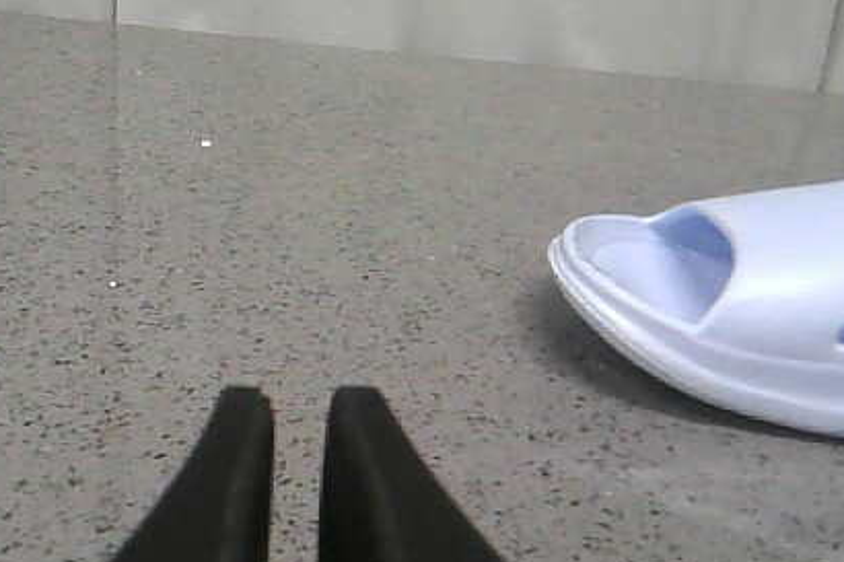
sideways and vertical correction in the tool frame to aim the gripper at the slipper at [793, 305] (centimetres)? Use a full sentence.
In the tool frame, pointing the fingers straight at the slipper at [793, 305] calls for a shift of 13.7 cm to the right and 6.1 cm down.
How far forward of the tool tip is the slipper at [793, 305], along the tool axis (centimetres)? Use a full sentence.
The along-axis distance from the fingertips to the slipper at [793, 305] works out to 15.1 cm.
